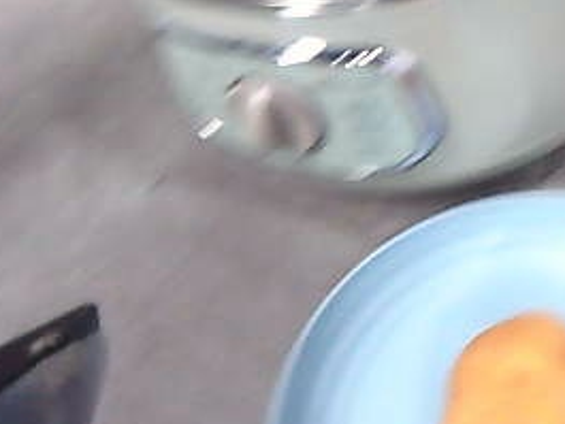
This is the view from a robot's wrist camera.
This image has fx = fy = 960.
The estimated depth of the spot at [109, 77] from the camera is 55.7 centimetres.
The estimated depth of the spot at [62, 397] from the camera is 12.2 centimetres.
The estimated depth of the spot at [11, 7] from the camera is 62.0 centimetres.
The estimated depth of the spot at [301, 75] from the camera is 36.3 centimetres.
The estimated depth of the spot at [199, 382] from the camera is 42.8 centimetres.
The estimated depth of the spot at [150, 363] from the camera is 44.2 centimetres.
